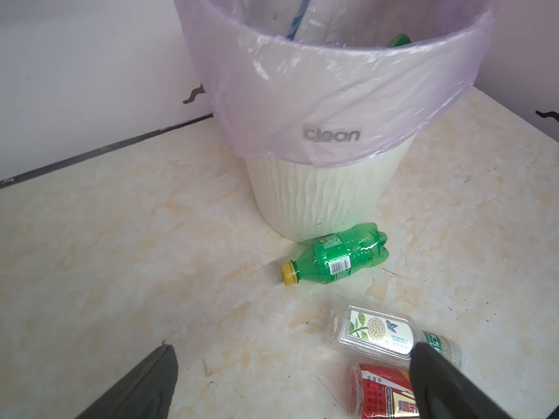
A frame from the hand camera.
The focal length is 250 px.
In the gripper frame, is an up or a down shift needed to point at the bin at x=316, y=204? down
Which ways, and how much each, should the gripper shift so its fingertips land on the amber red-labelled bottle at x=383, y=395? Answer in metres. right by 0.100 metres, then down by 0.193 metres, then forward by 0.098 metres
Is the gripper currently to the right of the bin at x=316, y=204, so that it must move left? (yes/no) no
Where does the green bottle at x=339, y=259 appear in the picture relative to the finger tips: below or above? above
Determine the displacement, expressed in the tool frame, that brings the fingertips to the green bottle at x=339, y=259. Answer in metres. right by 0.071 metres, then down by 0.118 metres, then forward by 0.223 metres
